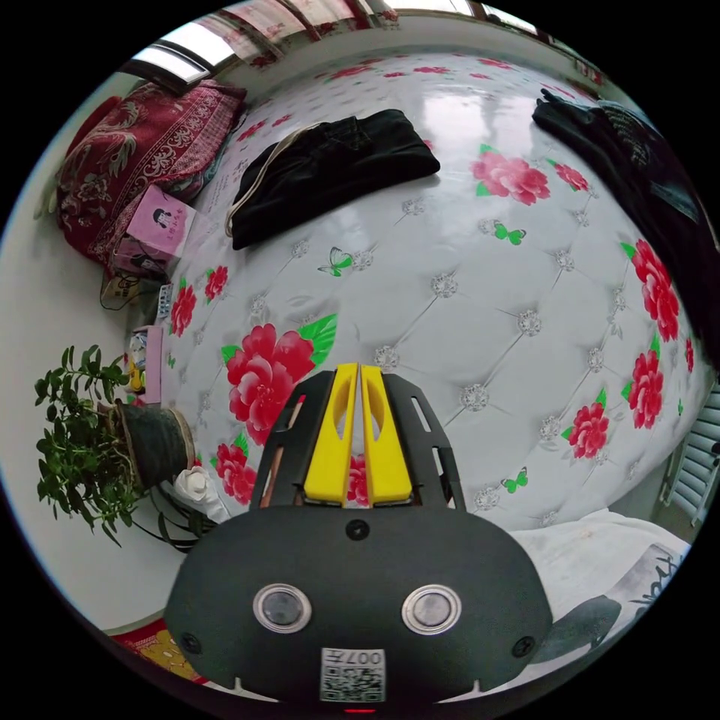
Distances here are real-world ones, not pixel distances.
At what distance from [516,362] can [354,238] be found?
24.3cm

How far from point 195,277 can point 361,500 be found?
525 mm

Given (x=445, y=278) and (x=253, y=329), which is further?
(x=253, y=329)

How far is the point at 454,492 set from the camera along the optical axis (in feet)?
0.20

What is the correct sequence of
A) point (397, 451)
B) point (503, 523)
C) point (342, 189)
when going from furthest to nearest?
point (342, 189), point (503, 523), point (397, 451)

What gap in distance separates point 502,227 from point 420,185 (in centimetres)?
12.4

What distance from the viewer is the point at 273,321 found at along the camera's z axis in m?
0.27

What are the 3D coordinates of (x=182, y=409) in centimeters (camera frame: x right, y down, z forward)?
(-38.9, 9.3, 35.3)

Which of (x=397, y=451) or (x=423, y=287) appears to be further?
(x=423, y=287)

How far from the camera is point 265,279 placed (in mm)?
283

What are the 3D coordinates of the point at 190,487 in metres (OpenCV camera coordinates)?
(-0.342, 0.240, 0.292)

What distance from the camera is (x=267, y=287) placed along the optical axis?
280 millimetres

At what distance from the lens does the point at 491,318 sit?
0.20 m

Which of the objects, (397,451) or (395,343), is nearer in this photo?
(397,451)

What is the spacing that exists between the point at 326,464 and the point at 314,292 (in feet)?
0.76

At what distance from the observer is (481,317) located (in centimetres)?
19.9

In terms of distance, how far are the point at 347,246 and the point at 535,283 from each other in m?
0.23

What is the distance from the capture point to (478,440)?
196 millimetres

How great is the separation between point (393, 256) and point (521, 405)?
0.22 metres

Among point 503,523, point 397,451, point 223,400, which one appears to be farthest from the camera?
point 223,400

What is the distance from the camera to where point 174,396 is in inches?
14.40

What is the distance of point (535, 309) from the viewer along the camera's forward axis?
18.0cm

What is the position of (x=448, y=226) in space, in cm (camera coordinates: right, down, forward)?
(10.5, -16.9, 20.9)
